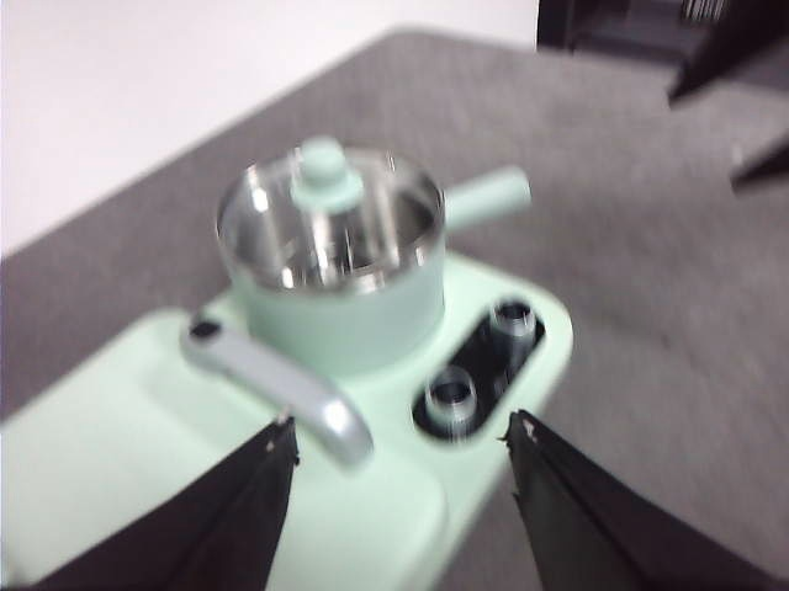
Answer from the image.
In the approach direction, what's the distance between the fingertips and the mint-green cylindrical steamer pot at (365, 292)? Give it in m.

0.217

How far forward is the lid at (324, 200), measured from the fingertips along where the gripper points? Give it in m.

0.261

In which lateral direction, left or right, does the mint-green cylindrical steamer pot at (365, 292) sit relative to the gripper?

left

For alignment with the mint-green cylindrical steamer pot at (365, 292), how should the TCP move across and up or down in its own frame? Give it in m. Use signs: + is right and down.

(-0.025, 0.047)

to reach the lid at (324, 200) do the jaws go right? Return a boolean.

false

